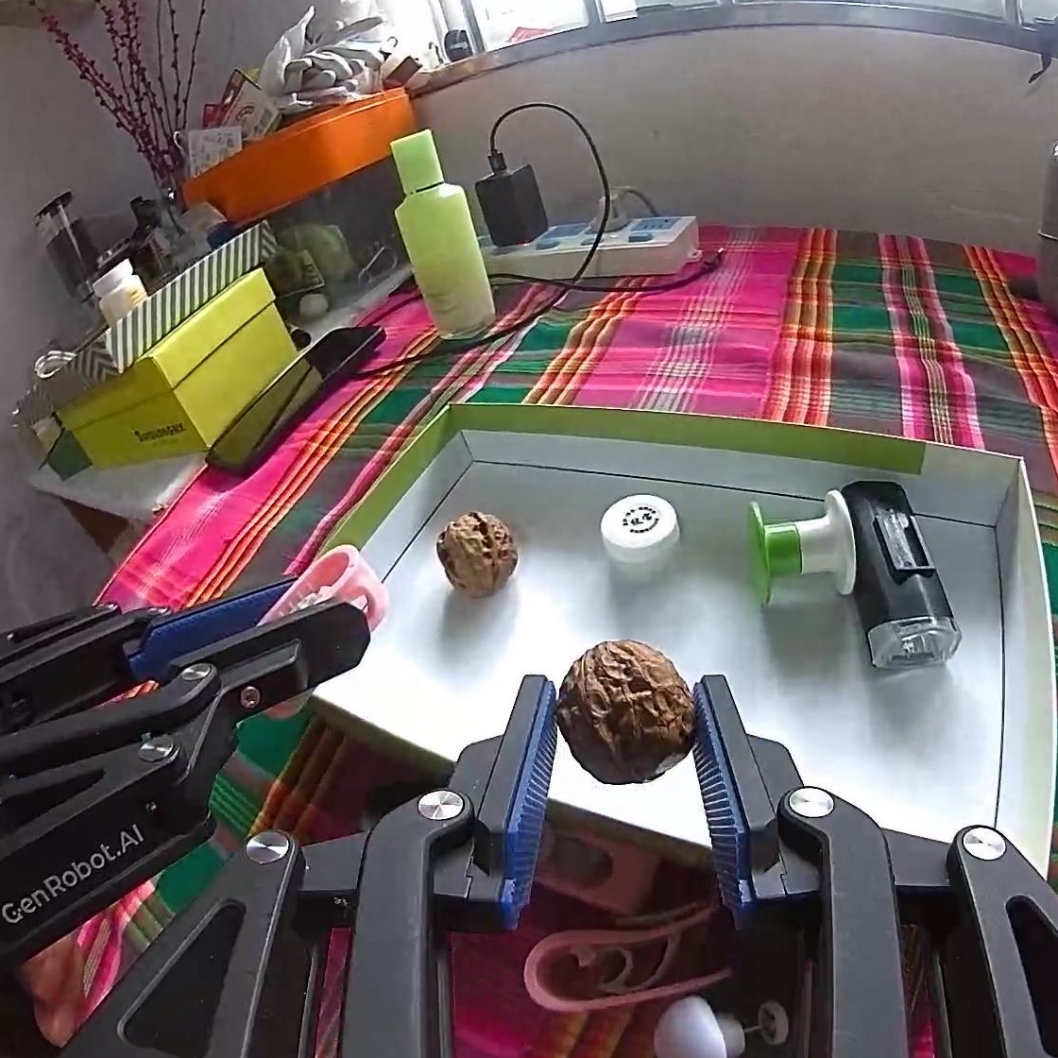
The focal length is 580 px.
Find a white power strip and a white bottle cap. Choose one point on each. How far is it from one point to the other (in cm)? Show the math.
White power strip: at (656, 244), depth ≈ 38.6 cm
White bottle cap: at (639, 530), depth ≈ 19.8 cm
Offset across the image ≈ 21.9 cm
Depth offset = 38.6 - 19.8 = 18.8 cm
Total distance = sqrt(offset across the image^2 + depth offset^2) = sqrt(21.9^2 + 18.8^2) = 28.9 cm
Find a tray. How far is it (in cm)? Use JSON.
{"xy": [949, 747], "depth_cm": 14.2}
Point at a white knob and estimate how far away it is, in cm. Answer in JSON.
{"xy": [697, 1041], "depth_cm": 9.1}
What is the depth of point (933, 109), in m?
0.357
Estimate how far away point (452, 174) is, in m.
0.574
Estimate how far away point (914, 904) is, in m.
0.063
